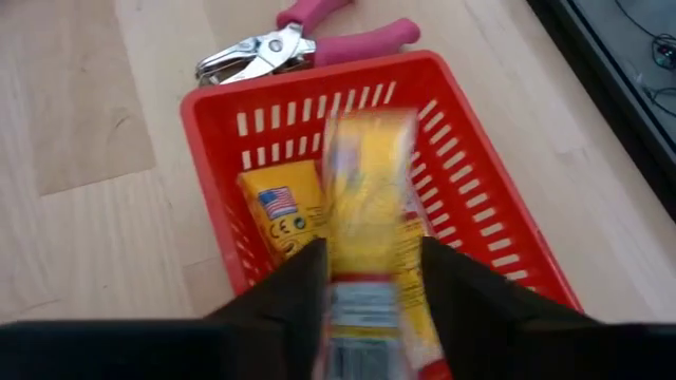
Any idea how far the spot at (310, 206) is from the red basket at (496, 211)?
A) 0.024 m B) 0.042 m C) 0.075 m D) 0.013 m
C)
Any idea how far the spot at (356, 109) is from the blurred yellow packet at (372, 201)?
A) 0.056 m B) 0.079 m
A)
Any idea how far the spot at (107, 135) is from the spot at (19, 196)?
A) 0.084 m B) 0.043 m
B)
